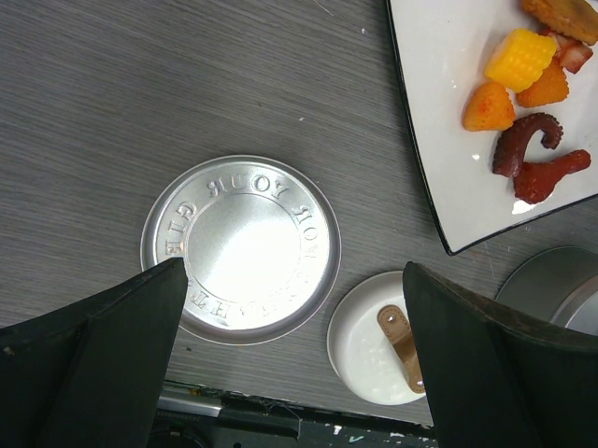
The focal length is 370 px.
The spot at (x=477, y=77) sits 26cm from the camera.
The spot at (x=166, y=384) and the spot at (x=378, y=155) are 24cm apart.
Measured in 3D, the distance from the spot at (x=477, y=77) to the spot at (x=110, y=29) is 25cm.
Given the spot at (x=378, y=155) and the spot at (x=527, y=372), the farther one from the lens is the spot at (x=378, y=155).
The spot at (x=166, y=384) sits 28cm from the camera.
